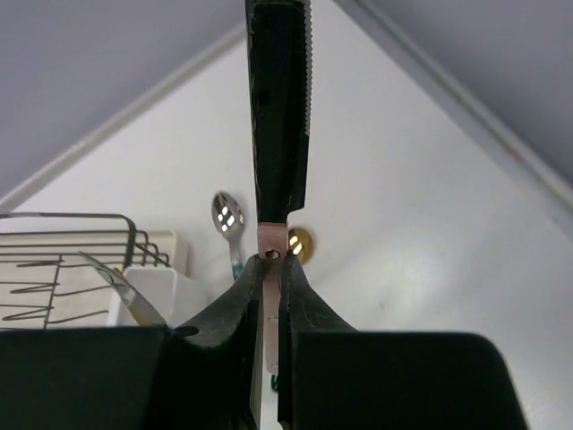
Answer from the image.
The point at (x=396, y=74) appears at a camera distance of forty-six centimetres.
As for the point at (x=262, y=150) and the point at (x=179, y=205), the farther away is the point at (x=179, y=205).
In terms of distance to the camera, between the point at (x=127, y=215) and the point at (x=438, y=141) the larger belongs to the point at (x=127, y=215).
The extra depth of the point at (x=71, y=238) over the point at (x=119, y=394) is forty-six centimetres.
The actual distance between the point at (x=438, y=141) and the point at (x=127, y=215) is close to forty-three centimetres.
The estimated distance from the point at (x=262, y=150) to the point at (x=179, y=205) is forty centimetres.
